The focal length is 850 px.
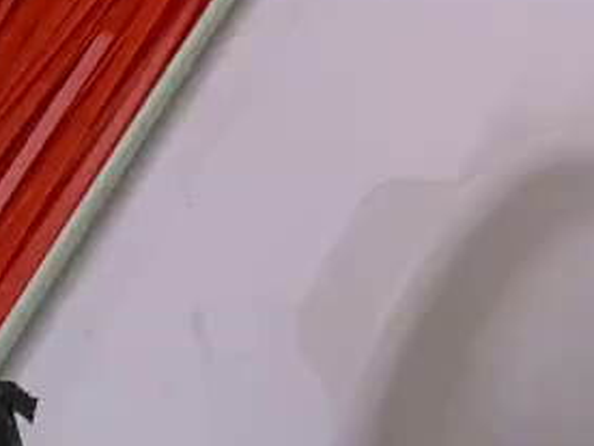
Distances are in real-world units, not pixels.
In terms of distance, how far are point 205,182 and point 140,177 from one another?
2.5 centimetres

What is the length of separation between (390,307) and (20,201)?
153mm

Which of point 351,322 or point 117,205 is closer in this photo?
point 351,322

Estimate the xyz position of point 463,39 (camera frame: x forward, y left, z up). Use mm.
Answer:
(284, -57, 63)

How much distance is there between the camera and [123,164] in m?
0.31

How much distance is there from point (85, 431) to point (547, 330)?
15.4 cm

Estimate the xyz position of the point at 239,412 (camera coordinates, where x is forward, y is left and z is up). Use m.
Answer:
(0.280, 0.017, -0.059)

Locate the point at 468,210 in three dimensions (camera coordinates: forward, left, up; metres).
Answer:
(0.227, -0.046, 0.003)

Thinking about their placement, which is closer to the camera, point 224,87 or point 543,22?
point 543,22

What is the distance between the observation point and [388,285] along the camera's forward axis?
23.0 cm

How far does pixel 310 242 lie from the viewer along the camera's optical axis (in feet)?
0.94

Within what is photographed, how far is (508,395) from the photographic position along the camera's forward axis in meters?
0.25

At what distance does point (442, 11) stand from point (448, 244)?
10.1cm

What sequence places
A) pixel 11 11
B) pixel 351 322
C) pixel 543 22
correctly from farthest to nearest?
pixel 11 11 → pixel 543 22 → pixel 351 322

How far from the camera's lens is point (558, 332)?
0.809 ft

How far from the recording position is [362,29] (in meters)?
0.30

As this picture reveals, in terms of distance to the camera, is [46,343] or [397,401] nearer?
[397,401]

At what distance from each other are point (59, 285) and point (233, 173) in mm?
72

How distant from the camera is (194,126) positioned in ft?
1.02

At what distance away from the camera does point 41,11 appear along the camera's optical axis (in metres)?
0.33

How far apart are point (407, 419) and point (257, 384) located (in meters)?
0.06

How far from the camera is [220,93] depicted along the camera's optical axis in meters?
0.31

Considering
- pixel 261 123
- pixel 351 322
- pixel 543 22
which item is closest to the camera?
pixel 351 322
